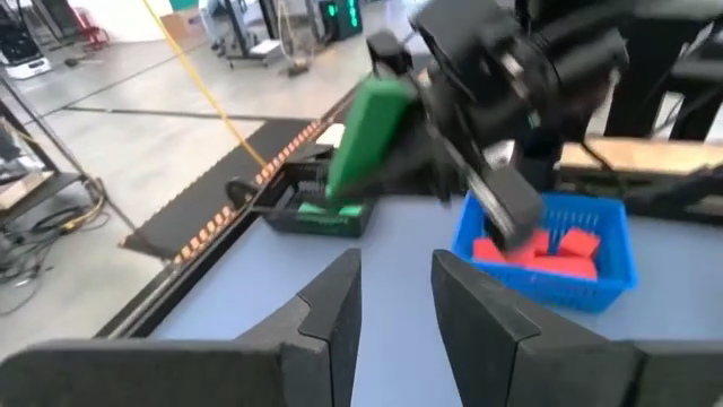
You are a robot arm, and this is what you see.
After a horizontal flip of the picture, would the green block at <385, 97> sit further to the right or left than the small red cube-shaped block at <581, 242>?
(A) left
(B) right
B
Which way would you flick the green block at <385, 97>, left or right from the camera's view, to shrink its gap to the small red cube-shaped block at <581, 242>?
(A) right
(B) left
A
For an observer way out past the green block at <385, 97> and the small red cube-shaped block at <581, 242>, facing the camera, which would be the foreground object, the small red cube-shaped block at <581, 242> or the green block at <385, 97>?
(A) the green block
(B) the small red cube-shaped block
B
